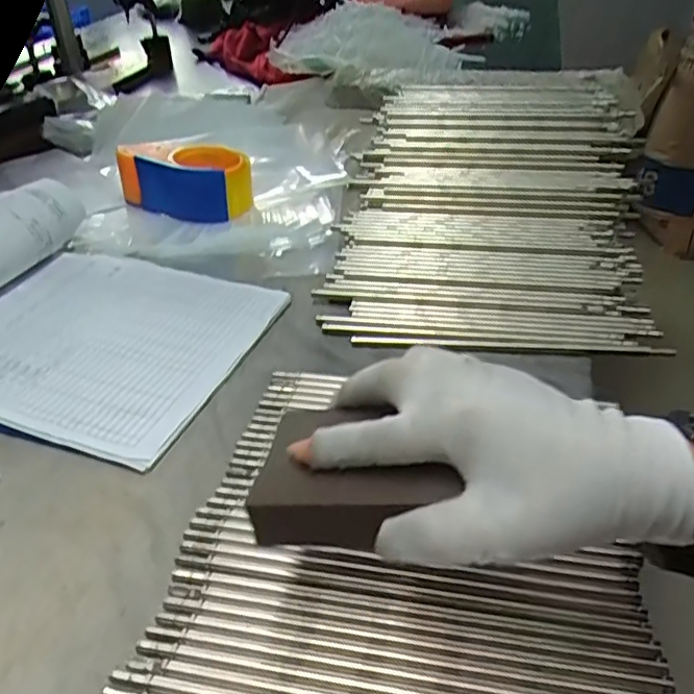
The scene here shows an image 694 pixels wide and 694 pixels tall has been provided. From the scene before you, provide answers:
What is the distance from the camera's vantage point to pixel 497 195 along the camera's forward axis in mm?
620

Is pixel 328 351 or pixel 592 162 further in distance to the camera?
pixel 592 162

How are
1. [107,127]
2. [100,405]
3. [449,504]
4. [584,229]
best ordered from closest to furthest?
[449,504] → [100,405] → [584,229] → [107,127]

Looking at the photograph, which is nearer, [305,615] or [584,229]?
[305,615]

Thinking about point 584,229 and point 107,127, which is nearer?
point 584,229

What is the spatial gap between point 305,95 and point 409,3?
0.69m

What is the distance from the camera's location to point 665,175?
2366mm

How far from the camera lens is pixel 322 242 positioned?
0.64m

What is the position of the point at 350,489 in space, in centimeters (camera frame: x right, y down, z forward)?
(0.1, 5.8, 25.5)

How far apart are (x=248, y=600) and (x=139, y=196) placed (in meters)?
0.51

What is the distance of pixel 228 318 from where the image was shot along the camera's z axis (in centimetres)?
51.8

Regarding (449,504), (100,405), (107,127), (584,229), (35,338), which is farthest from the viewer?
(107,127)

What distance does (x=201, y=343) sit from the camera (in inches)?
19.49

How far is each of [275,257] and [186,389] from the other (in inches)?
8.88

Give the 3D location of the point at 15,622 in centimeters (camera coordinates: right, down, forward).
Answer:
(-16.8, 14.0, 31.9)

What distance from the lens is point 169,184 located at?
2.223ft

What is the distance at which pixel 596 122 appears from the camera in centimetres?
65.6

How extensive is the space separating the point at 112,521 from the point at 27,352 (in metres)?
0.20

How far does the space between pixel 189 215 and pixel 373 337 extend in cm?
30.5

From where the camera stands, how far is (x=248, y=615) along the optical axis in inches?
12.24

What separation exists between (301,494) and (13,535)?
20.9 cm

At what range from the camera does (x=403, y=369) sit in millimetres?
285

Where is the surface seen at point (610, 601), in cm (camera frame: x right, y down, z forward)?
(12.7, 12.3, 30.3)
